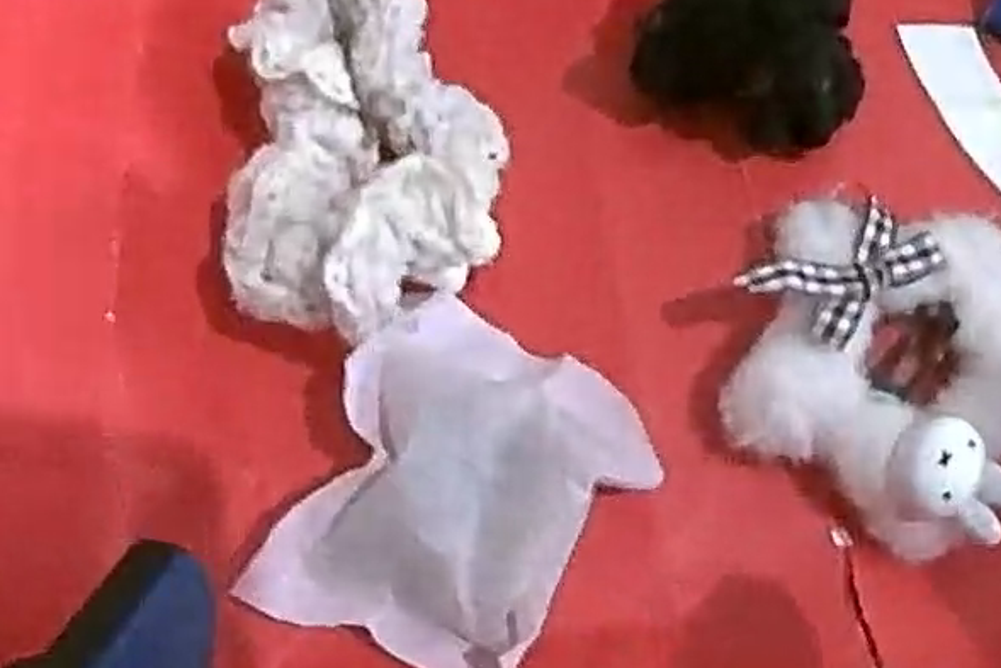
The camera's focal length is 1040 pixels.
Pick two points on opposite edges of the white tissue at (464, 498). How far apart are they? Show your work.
Physical size ≈ 5.1 cm
Opposite edges: (387, 651), (537, 357)
Size in pixels = √((537 - 387)² + (651 - 357)²) = 330 px
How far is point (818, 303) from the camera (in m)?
0.165
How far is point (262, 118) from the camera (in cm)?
18.5
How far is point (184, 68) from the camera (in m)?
0.179
